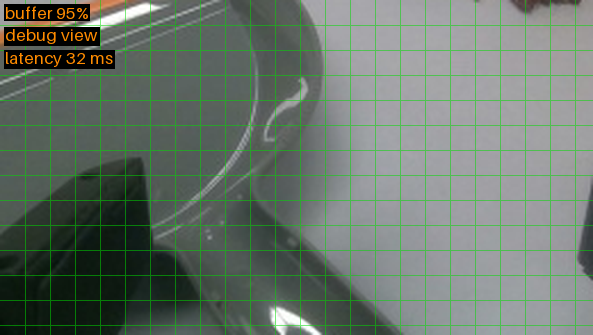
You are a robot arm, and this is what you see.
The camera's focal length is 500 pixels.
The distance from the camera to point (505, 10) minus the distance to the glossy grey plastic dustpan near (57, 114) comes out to 2.3 inches.
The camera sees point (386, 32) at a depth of 9.2 inches.
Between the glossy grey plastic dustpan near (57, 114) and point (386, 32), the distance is 5.8 inches.
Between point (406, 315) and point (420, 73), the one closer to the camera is point (406, 315).
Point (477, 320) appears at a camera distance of 5.9 inches.
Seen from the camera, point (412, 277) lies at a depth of 6.2 inches.
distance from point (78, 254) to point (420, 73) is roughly 7.1 inches
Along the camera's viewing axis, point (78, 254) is 2.6 inches out.
